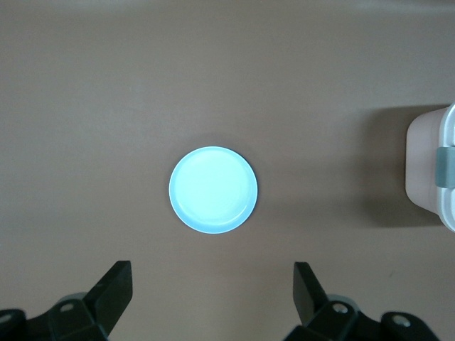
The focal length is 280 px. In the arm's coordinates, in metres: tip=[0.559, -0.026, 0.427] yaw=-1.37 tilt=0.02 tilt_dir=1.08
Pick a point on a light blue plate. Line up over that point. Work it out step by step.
Light blue plate: pixel (212, 184)
Where the gripper would land: (228, 187)
Offset right in the image ≈ -0.033 m
Offset up in the image ≈ 0.007 m
Image right, in the arm's axes = (cos(yaw), sin(yaw)) = (cos(-1.37), sin(-1.37)) = (0.199, -0.980)
Image up, in the arm's axes = (-sin(yaw), cos(yaw)) = (0.980, 0.199)
Move = offset right × image right + offset up × image up = -0.033 × (0.199, -0.980) + 0.007 × (0.980, 0.199) = (0.000, 0.034) m
Target = tip + move = (0.559, -0.026) + (0.000, 0.034) = (0.559, 0.008) m
Length of the move = √(0.000² + 0.034²) = 0.034 m
Lined up before the move (within 0.02 m)? 0.034 ≥ 0.02, so no
